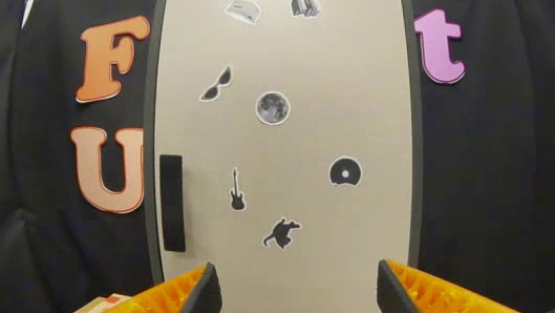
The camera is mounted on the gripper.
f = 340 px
The black vertical handle at (173, 203) or the surface at (137, 48), farther from camera?
Answer: the surface at (137, 48)
So how far away from us is the shoe cabinet at (284, 174) in this picture, in centimeters?
Answer: about 42.3 cm
closer to camera: the surface at (326, 170) or the surface at (477, 8)?
Answer: the surface at (326, 170)
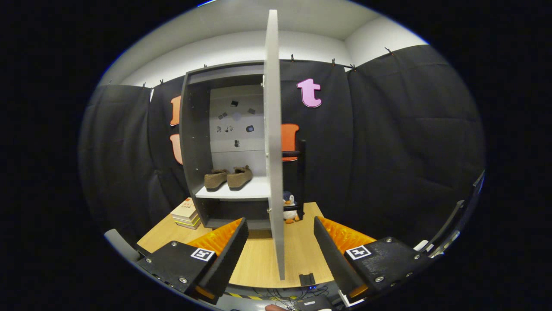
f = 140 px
The wooden table at (301, 250) or the surface at (293, 93), farther from camera?
Answer: the surface at (293, 93)
So how far away from us is the small penguin toy at (291, 215) in this picture, in centimeters?
Answer: about 75.1 cm
closer to camera: the dark shoe cabinet at (195, 142) or the surface at (310, 189)?
Answer: the dark shoe cabinet at (195, 142)
